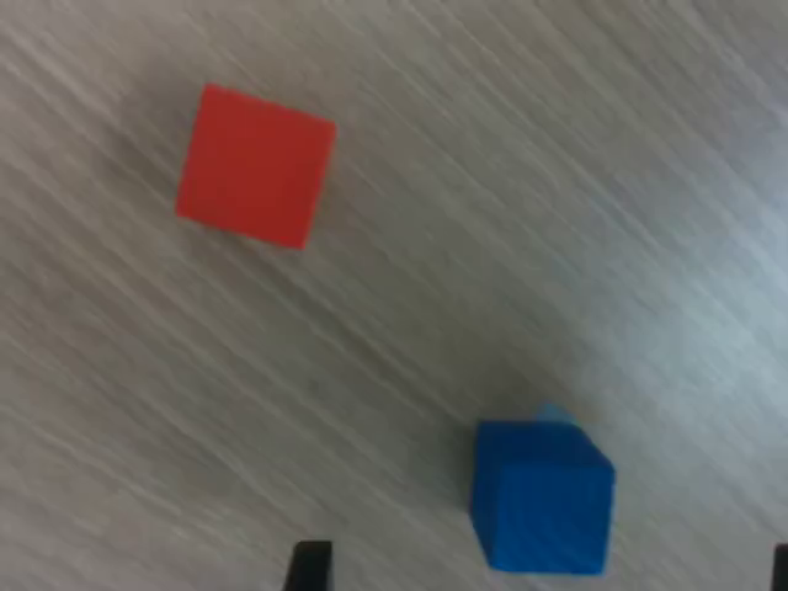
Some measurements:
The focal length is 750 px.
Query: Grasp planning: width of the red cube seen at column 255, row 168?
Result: Something like 1.0 inches.
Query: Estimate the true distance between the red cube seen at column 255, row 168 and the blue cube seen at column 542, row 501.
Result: My estimate is 3.6 inches.
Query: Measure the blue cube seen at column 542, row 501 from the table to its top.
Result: It's 1.1 inches tall.
